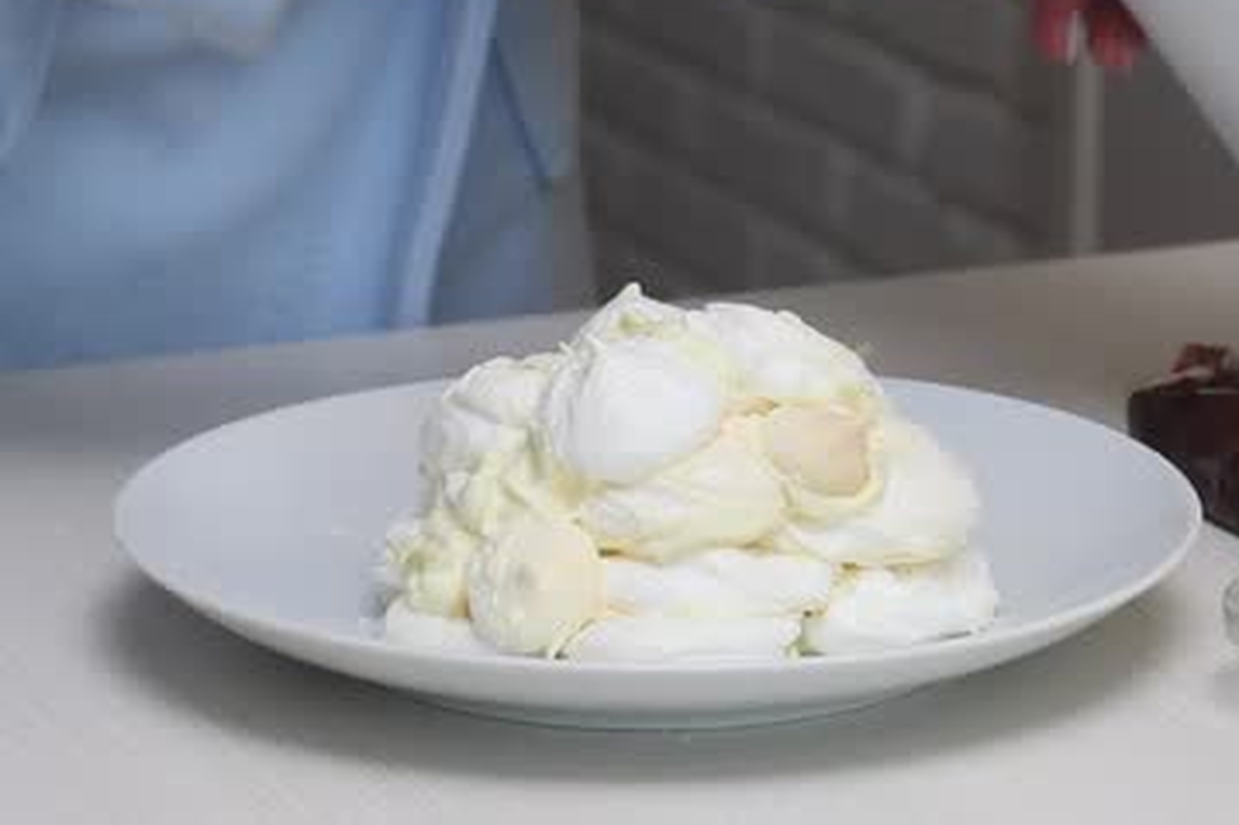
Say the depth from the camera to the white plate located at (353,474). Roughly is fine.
The white plate located at (353,474) sits about 1.6 m away.

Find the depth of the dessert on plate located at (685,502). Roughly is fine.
Around 1.4 m.

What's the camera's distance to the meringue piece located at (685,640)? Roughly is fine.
It's roughly 1.4 m from the lens.

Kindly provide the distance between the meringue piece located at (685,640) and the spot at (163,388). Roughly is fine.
It comes to 0.4 m.

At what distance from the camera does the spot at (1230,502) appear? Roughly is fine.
Roughly 1.6 m.

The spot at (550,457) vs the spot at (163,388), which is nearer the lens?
The spot at (550,457), I think.

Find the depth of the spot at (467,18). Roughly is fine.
Approximately 1.8 m.

